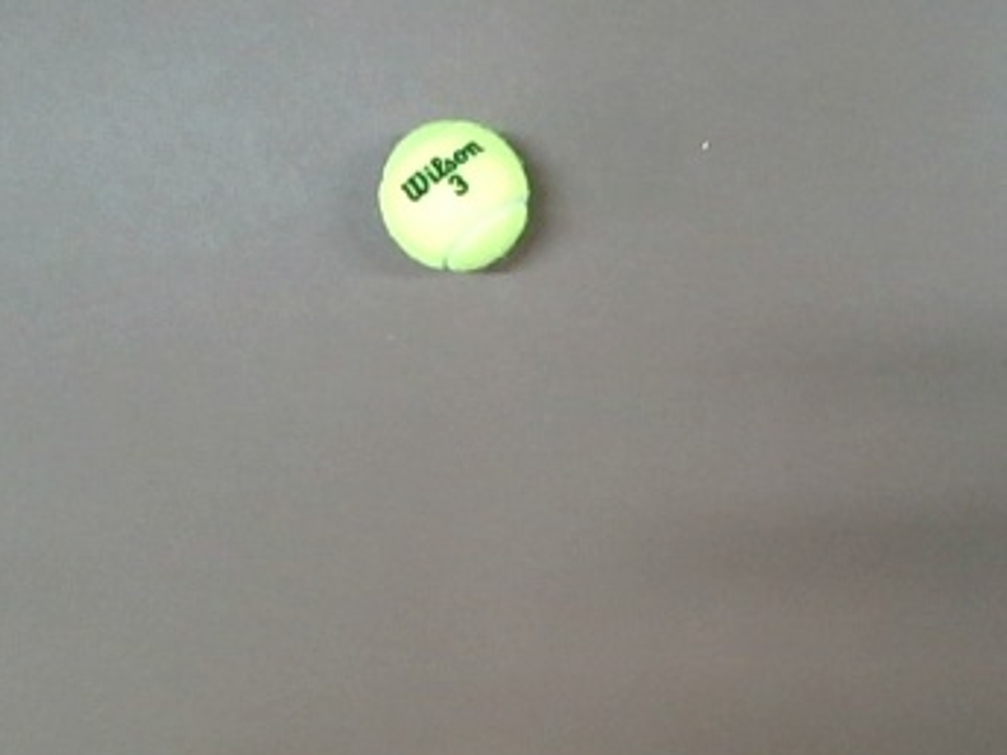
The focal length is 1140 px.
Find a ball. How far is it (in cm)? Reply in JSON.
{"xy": [455, 188], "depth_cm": 50.0}
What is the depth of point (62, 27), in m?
0.545
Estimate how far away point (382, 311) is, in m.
0.574
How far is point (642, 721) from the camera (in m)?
0.620
